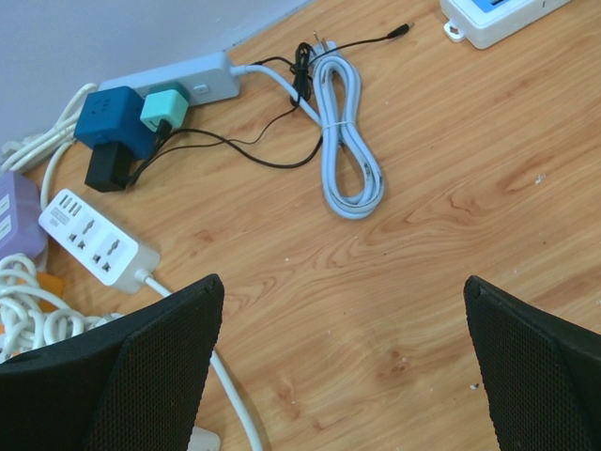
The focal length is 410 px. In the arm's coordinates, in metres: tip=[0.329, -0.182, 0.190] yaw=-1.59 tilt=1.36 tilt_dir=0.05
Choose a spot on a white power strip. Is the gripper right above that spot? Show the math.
White power strip: at (113, 256)
Spot straight below the gripper: (417, 361)
Gap right in the image ≈ -0.282 m
Gap up in the image ≈ 0.101 m
Image right, in the arm's axes = (cos(yaw), sin(yaw)) = (cos(-1.59), sin(-1.59)) = (-0.019, -1.000)
Image up, in the arm's axes = (-sin(yaw), cos(yaw)) = (1.000, -0.019)
Move = gap right × image right + gap up × image up = -0.282 × (-0.019, -1.000) + 0.101 × (1.000, -0.019) = (0.106, 0.280) m
New position = tip + move = (0.329, -0.182) + (0.106, 0.280) = (0.435, 0.098) m
Distance to move = √(0.106² + 0.280²) = 0.299 m
Lined up (within 0.02 m)? 0.299 ≥ 0.02, so no
